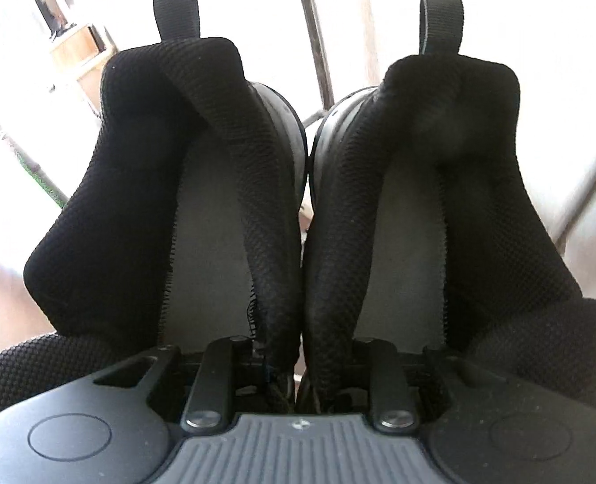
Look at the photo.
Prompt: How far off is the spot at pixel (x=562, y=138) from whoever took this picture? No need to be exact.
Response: 24cm

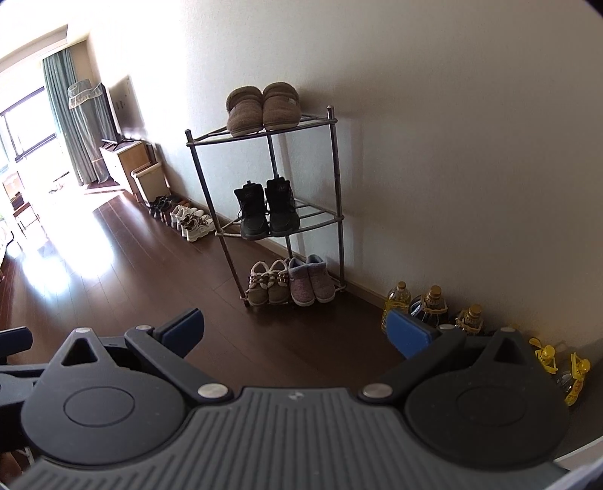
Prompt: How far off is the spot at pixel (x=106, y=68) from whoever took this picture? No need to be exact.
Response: 246cm

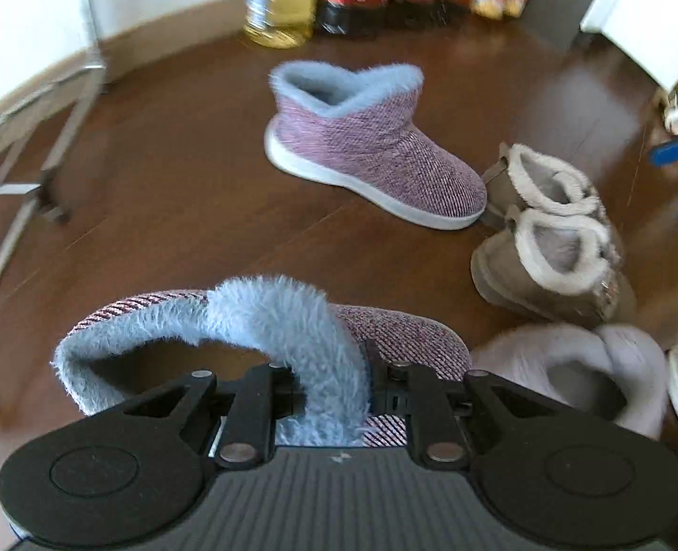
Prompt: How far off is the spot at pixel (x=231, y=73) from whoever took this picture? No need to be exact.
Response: 38cm

